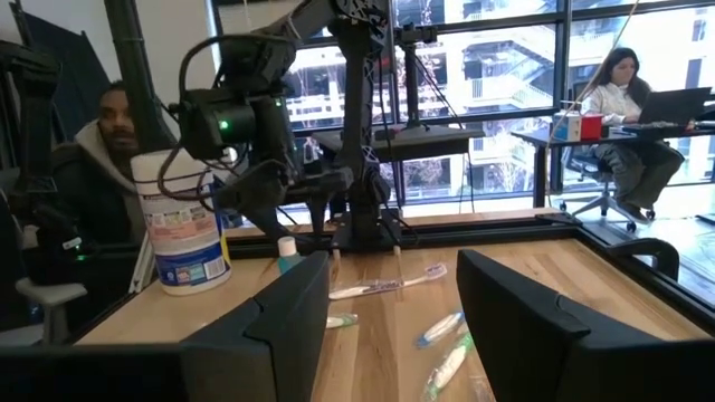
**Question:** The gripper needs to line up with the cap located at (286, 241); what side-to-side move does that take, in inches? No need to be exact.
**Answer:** 5 inches left, approximately.

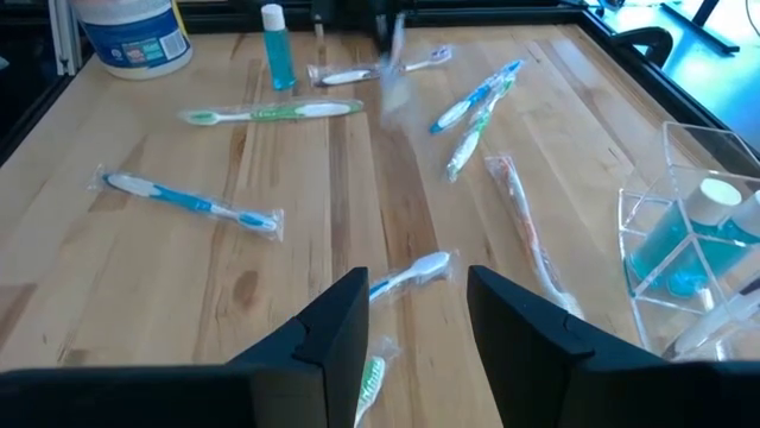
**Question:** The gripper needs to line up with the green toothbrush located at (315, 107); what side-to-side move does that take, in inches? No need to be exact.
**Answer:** 4 inches left, approximately.

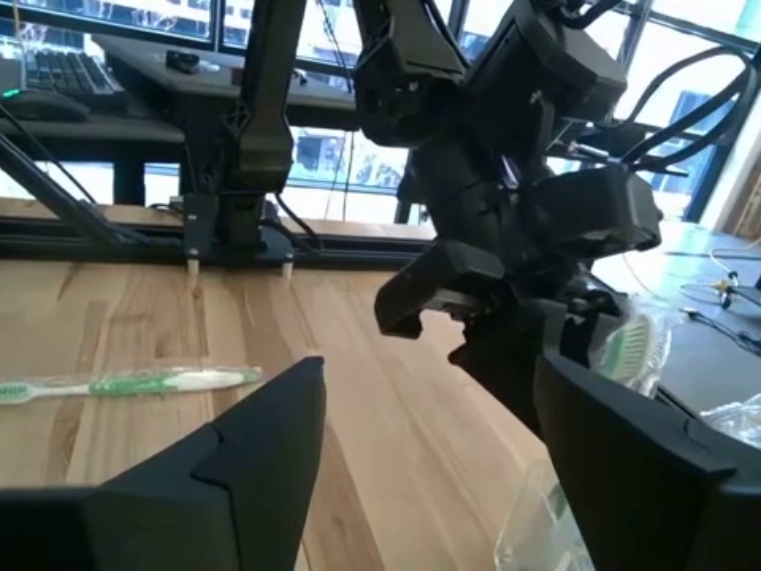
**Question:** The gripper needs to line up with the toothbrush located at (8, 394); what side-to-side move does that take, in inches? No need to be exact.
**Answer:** 11 inches left, approximately.

